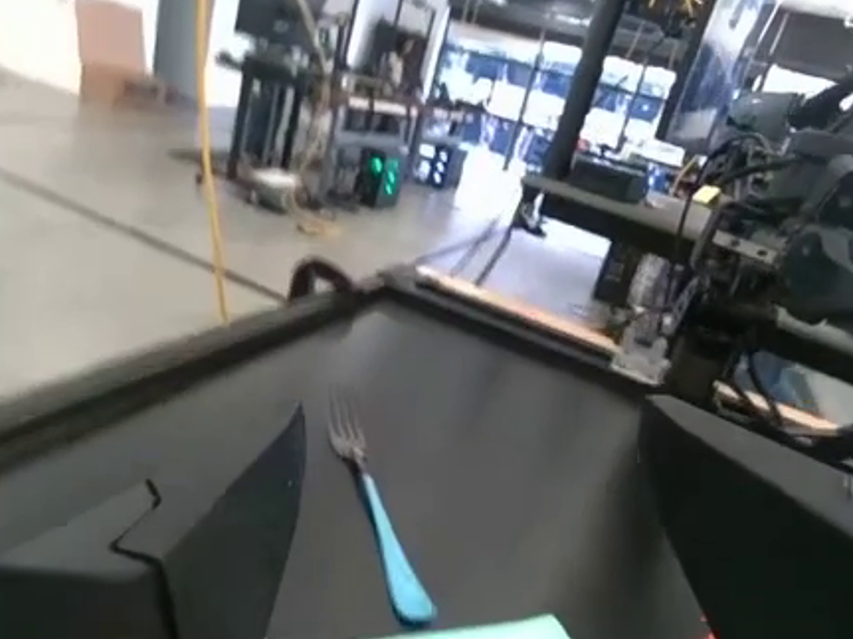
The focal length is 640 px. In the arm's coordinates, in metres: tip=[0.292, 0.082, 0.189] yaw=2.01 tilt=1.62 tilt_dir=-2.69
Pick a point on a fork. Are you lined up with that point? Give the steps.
Fork: pixel (375, 511)
Going straight down, the gripper lands: below the image
Offset right in the image ~ 0.008 m
Offset up in the image ~ 0.235 m
Image right, in the arm's axes = (cos(yaw), sin(yaw)) = (cos(2.01), sin(2.01)) = (-0.425, 0.905)
Image up, in the arm's axes = (-sin(yaw), cos(yaw)) = (-0.905, -0.425)
Move = offset right * image right + offset up * image up = 0.008 * (-0.425, 0.905) + 0.235 * (-0.905, -0.425) = (-0.216, -0.093) m
Goal = tip + move = (0.292, 0.082) + (-0.216, -0.093) = (0.076, -0.011) m
Distance to move = sqrt((-0.216)**2 + (-0.093)**2) = 0.235 m
Lined up (within 0.02 m)? 0.235 >= 0.02, so no
